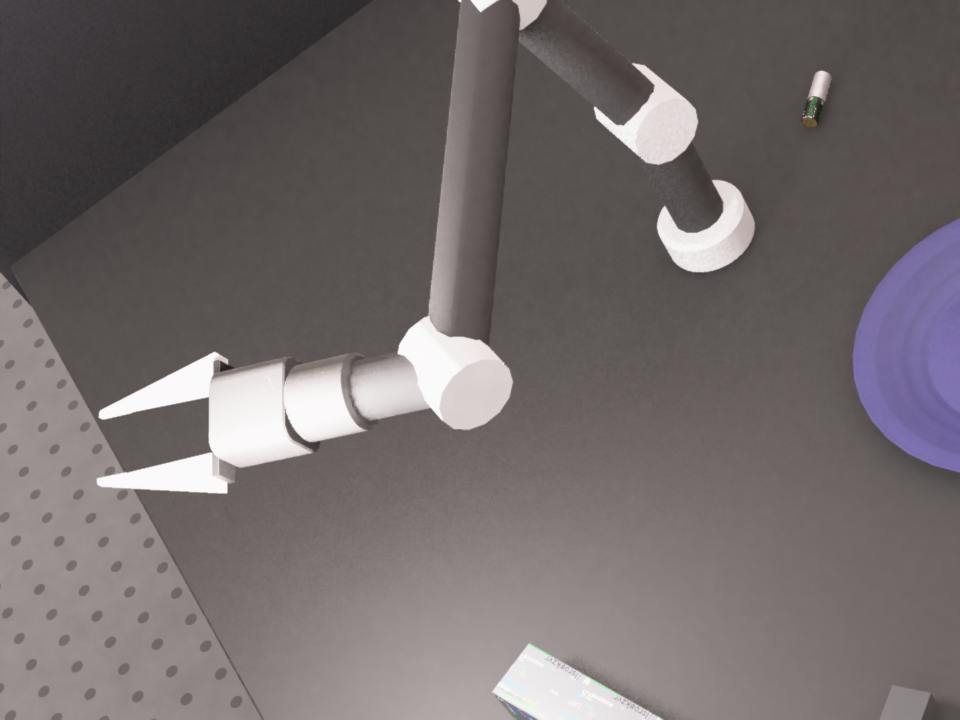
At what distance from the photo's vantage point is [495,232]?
5.192 feet

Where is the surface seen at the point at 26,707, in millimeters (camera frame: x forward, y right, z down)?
(3113, -605, 464)

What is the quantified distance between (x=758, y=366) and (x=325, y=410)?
15.15 inches

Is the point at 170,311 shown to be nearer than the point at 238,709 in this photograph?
Yes

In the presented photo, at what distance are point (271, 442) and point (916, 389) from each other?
47.7 centimetres

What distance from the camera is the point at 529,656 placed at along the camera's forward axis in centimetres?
167.4

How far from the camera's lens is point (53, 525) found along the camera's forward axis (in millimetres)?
3299

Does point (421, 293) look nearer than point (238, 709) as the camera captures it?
Yes

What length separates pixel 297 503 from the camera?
191.1 centimetres

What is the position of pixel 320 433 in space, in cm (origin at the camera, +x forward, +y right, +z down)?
(159.8, -10.9, 5.0)

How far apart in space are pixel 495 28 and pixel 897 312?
38.7 centimetres

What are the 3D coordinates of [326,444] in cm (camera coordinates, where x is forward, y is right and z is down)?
(193.7, -12.7, 7.0)

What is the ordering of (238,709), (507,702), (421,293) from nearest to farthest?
(507,702) → (421,293) → (238,709)

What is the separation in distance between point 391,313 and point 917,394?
1.624 feet

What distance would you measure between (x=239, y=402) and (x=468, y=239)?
7.83 inches

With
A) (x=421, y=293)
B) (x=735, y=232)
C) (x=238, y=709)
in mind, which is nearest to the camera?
(x=735, y=232)

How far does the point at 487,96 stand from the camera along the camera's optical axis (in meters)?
1.597

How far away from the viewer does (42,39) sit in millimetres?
2126

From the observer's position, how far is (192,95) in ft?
7.328

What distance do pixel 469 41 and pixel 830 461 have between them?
40.9cm

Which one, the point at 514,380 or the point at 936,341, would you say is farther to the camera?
the point at 514,380

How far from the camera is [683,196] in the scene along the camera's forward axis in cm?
182.4

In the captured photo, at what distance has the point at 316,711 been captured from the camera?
1.774 meters
